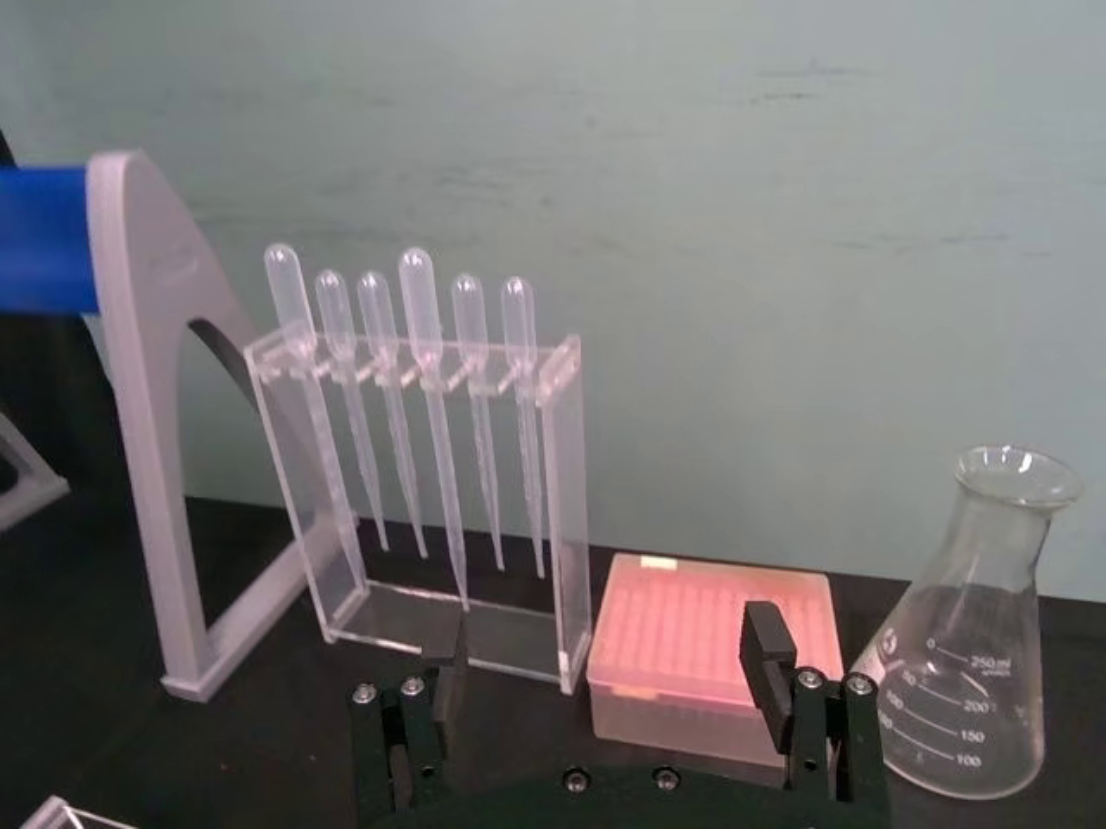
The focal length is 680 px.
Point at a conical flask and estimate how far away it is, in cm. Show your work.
Pixel: (968, 657)
Endpoints: (944, 795), (989, 446)
Size in the image = √((989 − 944)² + (795 − 446)²) = 352 px
True size ≈ 15.6 cm
Distance = focal length × true size ÷ size in the image = 680 × 15.6 ÷ 352 = 30.1 cm
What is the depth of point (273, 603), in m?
0.42
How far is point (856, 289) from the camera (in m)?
0.64
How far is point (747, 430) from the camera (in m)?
0.74
